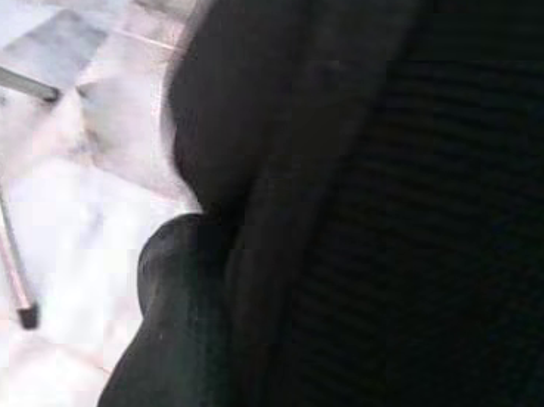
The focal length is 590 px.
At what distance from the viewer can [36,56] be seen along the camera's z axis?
1.087 m

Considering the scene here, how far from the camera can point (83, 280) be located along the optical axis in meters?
0.834

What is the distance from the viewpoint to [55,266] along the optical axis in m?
0.846

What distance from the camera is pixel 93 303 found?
2.681ft

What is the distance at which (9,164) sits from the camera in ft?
3.109

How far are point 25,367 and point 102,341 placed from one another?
11.0 centimetres

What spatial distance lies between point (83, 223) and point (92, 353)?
21.0 centimetres

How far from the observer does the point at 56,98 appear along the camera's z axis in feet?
3.362

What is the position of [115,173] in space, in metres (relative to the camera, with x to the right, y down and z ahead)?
(-0.253, -0.049, 0.936)

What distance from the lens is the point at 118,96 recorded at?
1026 mm

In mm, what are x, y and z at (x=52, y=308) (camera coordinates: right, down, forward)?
(-314, 151, 811)

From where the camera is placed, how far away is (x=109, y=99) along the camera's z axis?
1.021m

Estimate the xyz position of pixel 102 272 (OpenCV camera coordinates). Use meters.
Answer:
(-0.249, 0.101, 0.843)

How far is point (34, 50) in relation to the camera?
3.592ft
